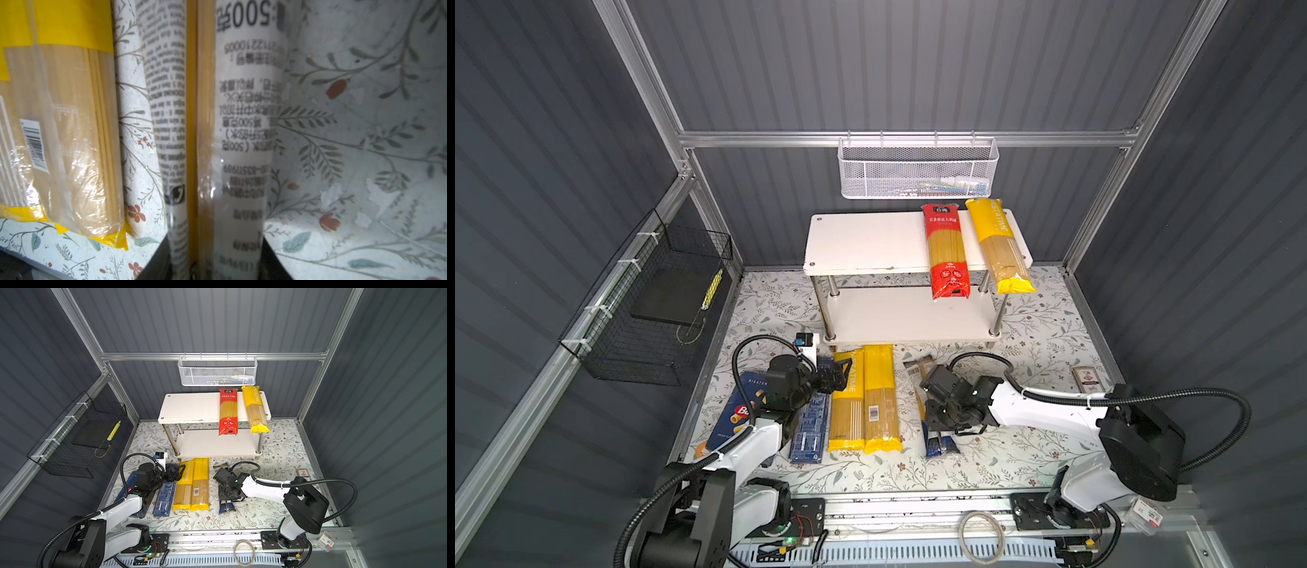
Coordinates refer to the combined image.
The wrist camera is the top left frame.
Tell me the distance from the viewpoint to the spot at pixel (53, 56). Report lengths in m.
0.096 m
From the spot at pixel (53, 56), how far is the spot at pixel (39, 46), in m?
0.010 m
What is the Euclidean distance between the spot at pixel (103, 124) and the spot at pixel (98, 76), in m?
0.030 m
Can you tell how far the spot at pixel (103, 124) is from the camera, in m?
0.112 m
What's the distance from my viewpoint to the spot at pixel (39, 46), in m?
0.096 m
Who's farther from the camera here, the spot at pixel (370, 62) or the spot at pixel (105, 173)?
the spot at pixel (105, 173)
